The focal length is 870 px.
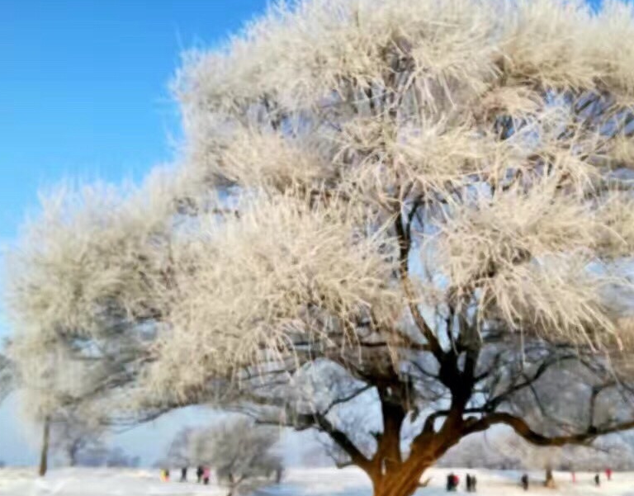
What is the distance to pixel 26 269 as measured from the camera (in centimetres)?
1421

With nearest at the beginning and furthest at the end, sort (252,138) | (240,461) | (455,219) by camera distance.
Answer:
1. (455,219)
2. (252,138)
3. (240,461)

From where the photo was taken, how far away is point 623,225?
12.1 metres

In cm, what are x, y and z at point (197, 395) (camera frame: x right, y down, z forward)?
(-186, 232, 1382)

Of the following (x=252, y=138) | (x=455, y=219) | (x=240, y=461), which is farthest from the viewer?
(x=240, y=461)

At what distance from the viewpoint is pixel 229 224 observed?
12.4 meters

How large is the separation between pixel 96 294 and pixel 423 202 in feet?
16.9

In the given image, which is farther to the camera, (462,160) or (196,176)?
(196,176)

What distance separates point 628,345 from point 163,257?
24.1 ft

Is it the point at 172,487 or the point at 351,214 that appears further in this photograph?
the point at 172,487

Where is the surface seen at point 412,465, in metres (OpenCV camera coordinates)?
(1.62, 3.69, 14.65)

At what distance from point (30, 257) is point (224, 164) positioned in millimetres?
3400

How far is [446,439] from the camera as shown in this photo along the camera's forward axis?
47.4 feet

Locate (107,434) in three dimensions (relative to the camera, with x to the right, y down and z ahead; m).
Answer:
(-3.60, 3.23, 15.33)

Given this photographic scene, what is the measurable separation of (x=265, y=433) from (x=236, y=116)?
3468 centimetres

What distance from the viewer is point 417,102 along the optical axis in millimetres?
13038

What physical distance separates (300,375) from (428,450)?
2.63m

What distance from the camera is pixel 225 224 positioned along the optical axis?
12.7 metres

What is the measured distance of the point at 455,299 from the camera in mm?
11961

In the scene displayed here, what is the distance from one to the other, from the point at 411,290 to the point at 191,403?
4364 millimetres

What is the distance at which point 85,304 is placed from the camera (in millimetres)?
13551

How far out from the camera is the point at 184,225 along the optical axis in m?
14.6

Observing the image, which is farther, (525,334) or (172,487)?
(172,487)
